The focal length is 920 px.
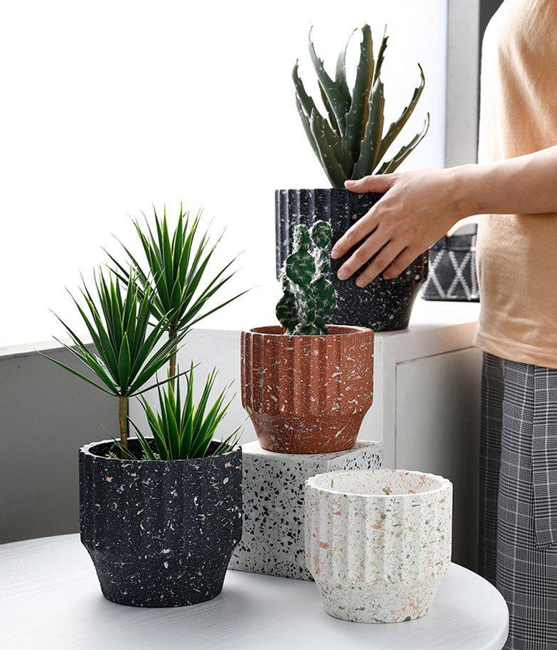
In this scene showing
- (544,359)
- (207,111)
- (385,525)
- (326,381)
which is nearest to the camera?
(385,525)

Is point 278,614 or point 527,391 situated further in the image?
point 527,391

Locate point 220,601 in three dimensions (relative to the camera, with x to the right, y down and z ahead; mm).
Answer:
(-53, 254, 847)

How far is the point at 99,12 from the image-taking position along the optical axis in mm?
1372

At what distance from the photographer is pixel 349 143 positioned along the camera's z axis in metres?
1.23

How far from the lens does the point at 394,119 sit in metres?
2.18

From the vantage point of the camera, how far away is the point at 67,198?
1.33 meters

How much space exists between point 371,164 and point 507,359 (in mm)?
313

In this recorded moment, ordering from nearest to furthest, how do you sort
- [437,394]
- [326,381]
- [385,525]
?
[385,525], [326,381], [437,394]

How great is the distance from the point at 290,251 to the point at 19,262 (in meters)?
0.37

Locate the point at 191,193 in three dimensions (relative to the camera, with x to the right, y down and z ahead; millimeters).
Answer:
(-151, -228, 1598)

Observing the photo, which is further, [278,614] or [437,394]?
[437,394]

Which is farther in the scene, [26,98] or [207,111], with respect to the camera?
[207,111]

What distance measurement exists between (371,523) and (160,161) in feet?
3.02

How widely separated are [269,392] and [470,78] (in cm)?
180

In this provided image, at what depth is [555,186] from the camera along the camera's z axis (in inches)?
40.4

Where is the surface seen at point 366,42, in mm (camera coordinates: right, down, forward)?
(115, -371, 1209)

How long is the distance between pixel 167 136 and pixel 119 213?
7.3 inches

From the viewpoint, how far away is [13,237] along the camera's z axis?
4.10 ft

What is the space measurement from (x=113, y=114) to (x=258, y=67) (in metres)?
0.41

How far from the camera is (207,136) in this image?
1630 millimetres

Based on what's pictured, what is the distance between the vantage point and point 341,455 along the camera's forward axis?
3.00 feet

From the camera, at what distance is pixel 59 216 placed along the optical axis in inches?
52.0
